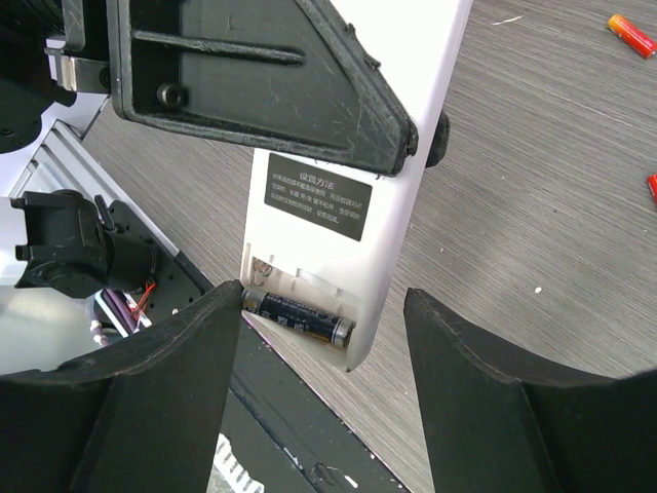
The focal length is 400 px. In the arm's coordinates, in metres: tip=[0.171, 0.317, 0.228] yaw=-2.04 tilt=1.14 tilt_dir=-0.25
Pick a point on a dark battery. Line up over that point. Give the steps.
Dark battery: at (291, 313)
Spot straight below the gripper: (322, 294)
Gap right in the picture ~ -0.004 m
Gap up in the picture ~ -0.008 m
Picture right, in the arm's axes = (cos(yaw), sin(yaw)) = (cos(-2.04), sin(-2.04)) = (-0.452, -0.892)
Picture up, in the arm's axes = (-sin(yaw), cos(yaw)) = (0.892, -0.452)
Move = gap right * picture right + gap up * picture up = -0.004 * (-0.452, -0.892) + (-0.008) * (0.892, -0.452) = (-0.005, 0.007) m
Target = tip + move = (0.171, 0.317) + (-0.005, 0.007) = (0.166, 0.324) m
Distance to move = sqrt((-0.005)**2 + 0.007**2) = 0.009 m
Lined up to begin with (within 0.02 m)? 0.009 < 0.02, so yes
